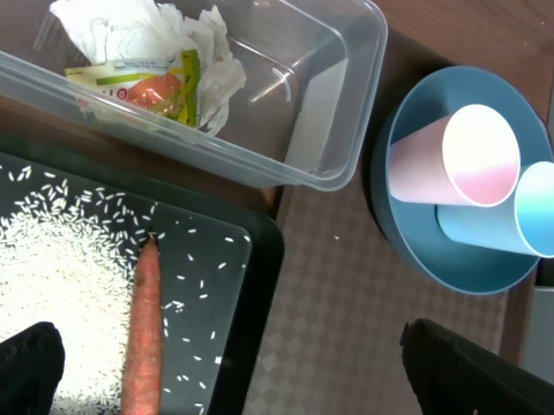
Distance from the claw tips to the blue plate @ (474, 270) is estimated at 13.3 inches.
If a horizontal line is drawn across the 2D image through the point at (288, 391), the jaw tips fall above it.
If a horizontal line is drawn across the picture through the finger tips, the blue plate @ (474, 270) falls above it.
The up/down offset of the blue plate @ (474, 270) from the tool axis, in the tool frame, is 5.2 inches down.
